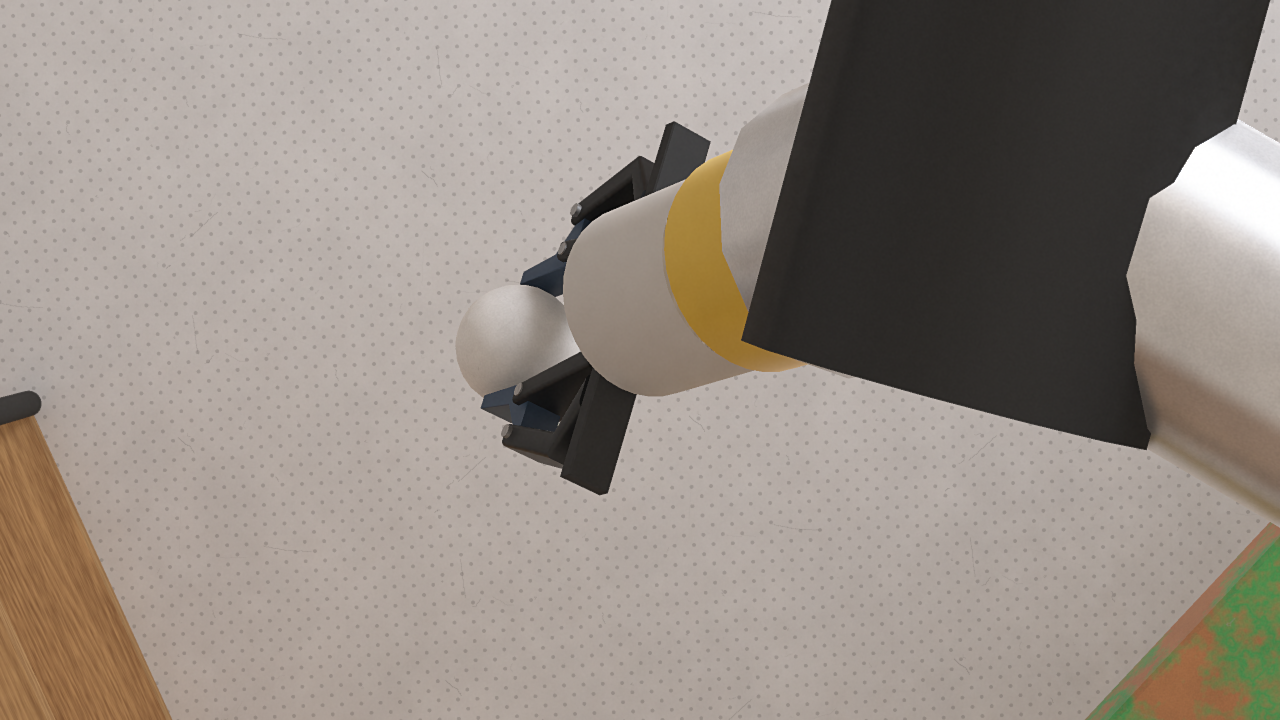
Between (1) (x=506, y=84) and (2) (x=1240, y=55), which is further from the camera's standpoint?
(1) (x=506, y=84)

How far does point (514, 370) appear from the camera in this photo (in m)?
0.824

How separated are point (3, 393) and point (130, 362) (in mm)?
94

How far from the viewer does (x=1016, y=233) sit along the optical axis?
0.579 metres

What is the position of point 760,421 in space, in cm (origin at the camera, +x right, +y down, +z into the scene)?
(8.6, 4.4, 175.1)

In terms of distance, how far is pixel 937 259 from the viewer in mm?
581

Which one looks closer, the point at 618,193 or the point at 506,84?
the point at 618,193

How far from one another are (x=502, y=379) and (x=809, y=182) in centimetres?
24.0

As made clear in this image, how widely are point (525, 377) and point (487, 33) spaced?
94.5 cm

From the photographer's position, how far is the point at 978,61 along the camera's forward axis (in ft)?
1.904

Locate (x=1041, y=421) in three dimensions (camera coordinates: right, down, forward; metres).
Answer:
(0.096, 0.015, 0.583)

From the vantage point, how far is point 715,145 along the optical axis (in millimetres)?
1741

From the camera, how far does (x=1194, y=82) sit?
0.587m

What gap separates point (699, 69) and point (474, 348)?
0.939 metres

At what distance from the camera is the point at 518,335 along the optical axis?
82.3 cm

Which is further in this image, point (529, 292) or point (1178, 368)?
point (529, 292)

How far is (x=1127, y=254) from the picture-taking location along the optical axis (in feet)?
1.924

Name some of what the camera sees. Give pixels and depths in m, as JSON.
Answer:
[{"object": "ball", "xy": [512, 337], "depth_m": 0.823}]
